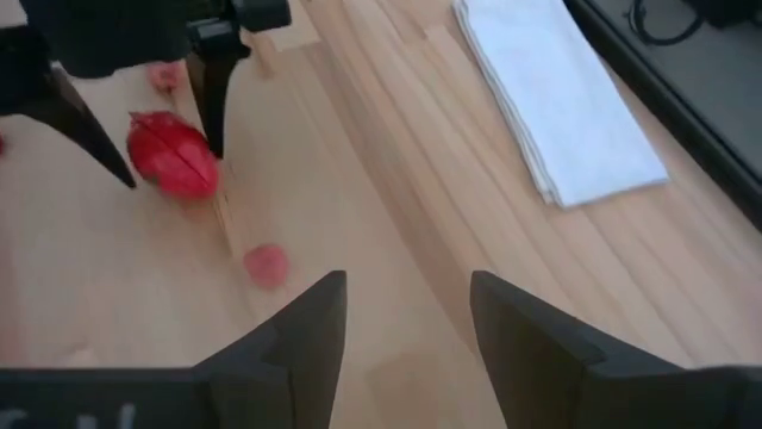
[INFO] the red cherry at x=266, y=260 grip opening: 2.6 centimetres
[INFO] farther of the red cherry at x=266, y=260 and the white cloth: the white cloth
